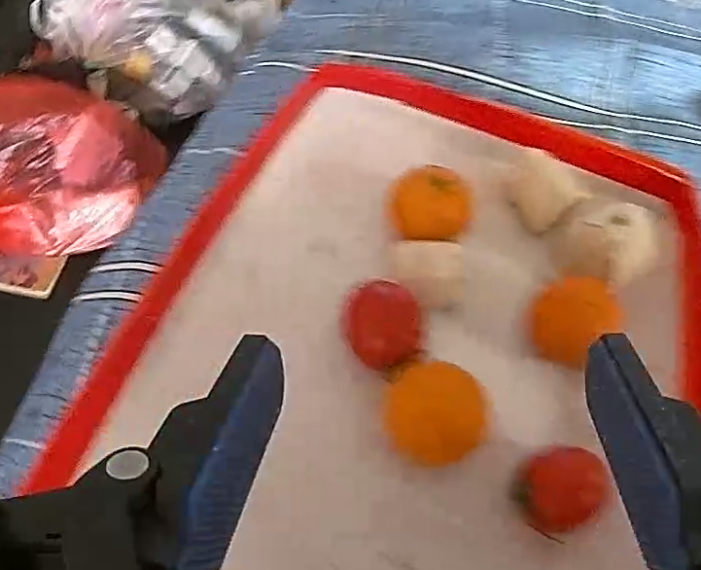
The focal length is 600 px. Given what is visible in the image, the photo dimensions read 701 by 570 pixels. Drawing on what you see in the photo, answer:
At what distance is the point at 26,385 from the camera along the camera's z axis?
22.68 inches

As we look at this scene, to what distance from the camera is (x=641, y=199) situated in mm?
269

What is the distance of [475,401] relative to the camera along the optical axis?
0.191 metres

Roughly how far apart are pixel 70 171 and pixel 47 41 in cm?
30.0

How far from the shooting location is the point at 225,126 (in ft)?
0.962

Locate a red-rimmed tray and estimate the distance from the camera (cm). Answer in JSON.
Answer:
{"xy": [697, 253], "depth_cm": 23.8}

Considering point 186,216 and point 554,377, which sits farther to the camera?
point 186,216

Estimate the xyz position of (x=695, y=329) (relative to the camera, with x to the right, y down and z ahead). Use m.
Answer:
(0.142, 0.023, 0.220)

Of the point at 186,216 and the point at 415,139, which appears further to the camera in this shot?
the point at 415,139

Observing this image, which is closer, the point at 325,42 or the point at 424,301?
the point at 424,301

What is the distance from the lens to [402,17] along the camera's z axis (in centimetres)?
35.5

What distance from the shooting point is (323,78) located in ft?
0.941

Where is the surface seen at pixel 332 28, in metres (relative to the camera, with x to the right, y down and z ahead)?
(-0.014, -0.157, 0.346)

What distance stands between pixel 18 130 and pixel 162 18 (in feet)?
0.838

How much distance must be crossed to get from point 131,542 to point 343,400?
0.490 ft

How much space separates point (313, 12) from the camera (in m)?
0.366

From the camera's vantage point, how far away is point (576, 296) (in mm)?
212

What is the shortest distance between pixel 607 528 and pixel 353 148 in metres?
0.200
